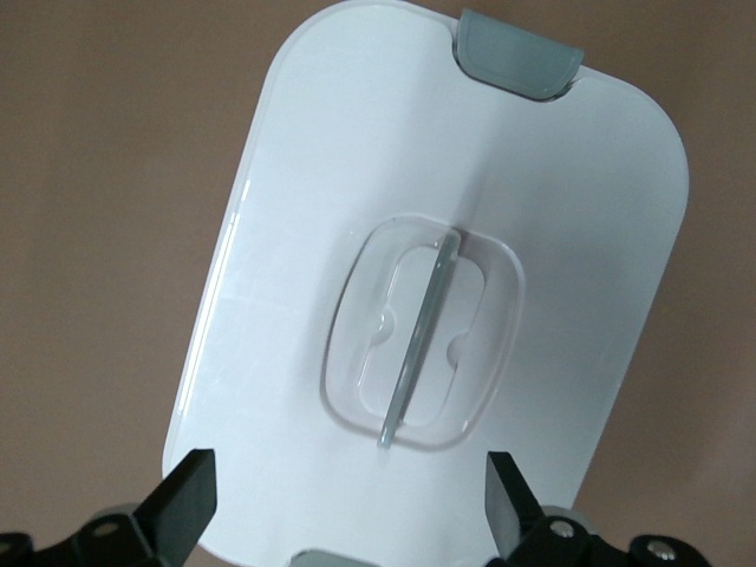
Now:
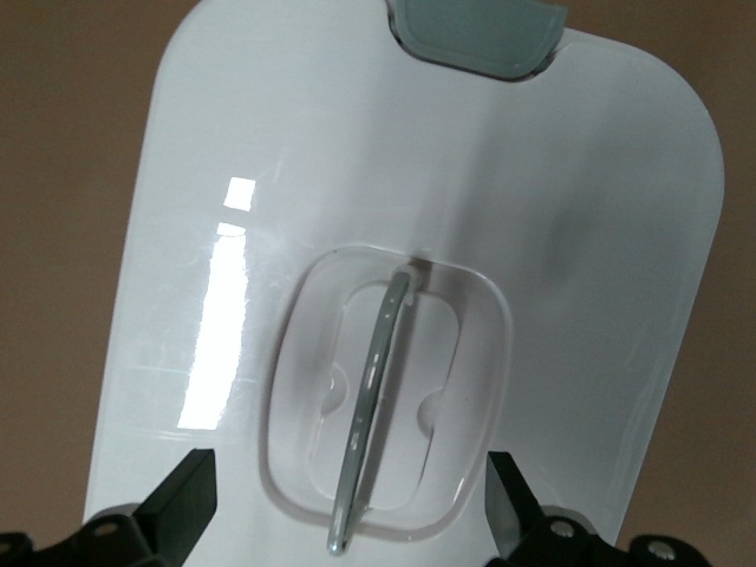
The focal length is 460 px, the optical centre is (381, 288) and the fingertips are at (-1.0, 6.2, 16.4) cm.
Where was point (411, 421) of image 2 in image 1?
[442, 354]
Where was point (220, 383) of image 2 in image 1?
[295, 315]
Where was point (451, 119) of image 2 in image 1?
[492, 126]
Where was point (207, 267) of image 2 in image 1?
[296, 223]
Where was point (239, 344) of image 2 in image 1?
[313, 286]
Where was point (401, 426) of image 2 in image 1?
[434, 358]
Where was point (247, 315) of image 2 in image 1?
[321, 264]
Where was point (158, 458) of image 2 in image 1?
[240, 373]
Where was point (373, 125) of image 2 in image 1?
[433, 125]
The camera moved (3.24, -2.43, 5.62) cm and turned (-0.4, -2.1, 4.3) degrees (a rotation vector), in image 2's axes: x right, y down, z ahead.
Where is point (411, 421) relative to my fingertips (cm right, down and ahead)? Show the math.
Same point in image 1: (442, 354)
Lens distortion: small
With the camera's turn undone = (442, 354) rotated by (0.4, 2.1, -4.3) degrees = (464, 346)
Shift in y = 346 - 421 = -75 px
Pixels from centre = 346 - 288 = 58 px
Depth = (focal length * move down - pixels from centre * move ahead) / shift = (460 * (-2.43) - 58 * 5.62) / (-75) = (-1117.8 - 325.96) / (-75) = -1443.76 / (-75) = 19.3 cm
Right of the camera = (x - centre x) * depth / focal length = (411 - 381) * 19.3 / 460 = 1.3 cm
Down from the camera = (y - centre y) * depth / focal length = (421 - 288) * 19.3 / 460 = 5.6 cm
Offset = (right, down, depth) - fingertips = (1.3, 5.6, 19.3) - (-1.0, 6.2, 16.4) = (2.3, -0.6, 2.9) cm
Is that point where the fingertips would close? no
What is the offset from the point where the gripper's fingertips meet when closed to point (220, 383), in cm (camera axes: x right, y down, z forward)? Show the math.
Same point in image 1: (295, 315)
Lens distortion: small
With the camera's turn undone = (295, 315) rotated by (0.4, 2.1, -4.3) degrees = (314, 317)
Shift in x = 314 - 220 = 94 px
Pixels from centre = 314 - 381 = -67 px
Depth = (focal length * move right - pixels from centre * move ahead) / shift = (460 * 3.24 - (-67) * 5.62) / 94 = (1490.4 - (-376.54)) / 94 = 1866.94 / 94 = 19.9 cm
Right of the camera = (x - centre x) * depth / focal length = (220 - 381) * 19.9 / 460 = -7.0 cm
Down from the camera = (y - centre y) * depth / focal length = (383 - 288) * 19.9 / 460 = 4.1 cm
Offset = (right, down, depth) - fingertips = (-7.0, 4.1, 19.9) - (-1.0, 6.2, 16.4) = (-6.0, -2.1, 3.5) cm
Is that point where the fingertips would close? no
